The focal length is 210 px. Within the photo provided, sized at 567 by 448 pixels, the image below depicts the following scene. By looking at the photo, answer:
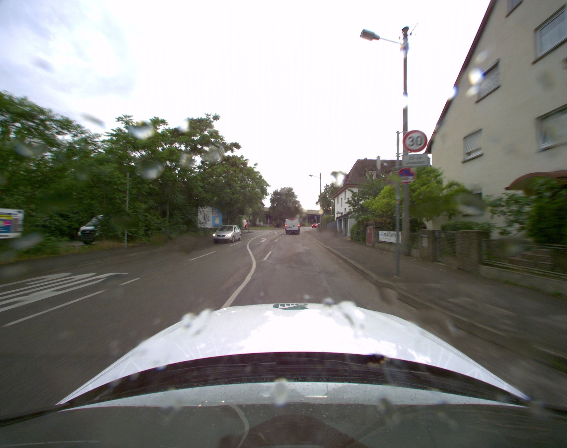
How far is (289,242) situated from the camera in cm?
1716

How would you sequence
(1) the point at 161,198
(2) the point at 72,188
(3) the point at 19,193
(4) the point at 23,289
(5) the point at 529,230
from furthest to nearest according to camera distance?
(1) the point at 161,198 > (2) the point at 72,188 > (3) the point at 19,193 > (4) the point at 23,289 > (5) the point at 529,230

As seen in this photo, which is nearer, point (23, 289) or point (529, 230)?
point (529, 230)

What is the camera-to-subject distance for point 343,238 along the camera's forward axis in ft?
68.6

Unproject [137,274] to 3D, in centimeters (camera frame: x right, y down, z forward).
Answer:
(-460, 156, 648)

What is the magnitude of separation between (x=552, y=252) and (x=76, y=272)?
40.5 ft

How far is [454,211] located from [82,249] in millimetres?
18419

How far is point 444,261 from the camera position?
764 centimetres

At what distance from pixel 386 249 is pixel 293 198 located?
66.6m

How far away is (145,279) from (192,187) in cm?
1065

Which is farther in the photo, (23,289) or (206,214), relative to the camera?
(206,214)

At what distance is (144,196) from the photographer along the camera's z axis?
567 inches

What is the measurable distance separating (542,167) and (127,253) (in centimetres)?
1710

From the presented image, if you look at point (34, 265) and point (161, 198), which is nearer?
point (34, 265)

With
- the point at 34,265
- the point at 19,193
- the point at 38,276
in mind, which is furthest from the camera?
the point at 19,193

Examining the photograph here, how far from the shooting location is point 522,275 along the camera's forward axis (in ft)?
15.4

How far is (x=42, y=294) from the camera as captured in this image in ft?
15.3

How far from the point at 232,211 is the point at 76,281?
26.9m

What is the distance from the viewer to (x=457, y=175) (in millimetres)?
11358

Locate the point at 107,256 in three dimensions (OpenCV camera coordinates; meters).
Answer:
(-7.86, 1.43, 9.24)

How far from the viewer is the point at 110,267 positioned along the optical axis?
24.9ft

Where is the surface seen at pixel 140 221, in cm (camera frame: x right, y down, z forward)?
(-933, -6, 1348)

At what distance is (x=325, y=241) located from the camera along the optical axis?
17419 millimetres
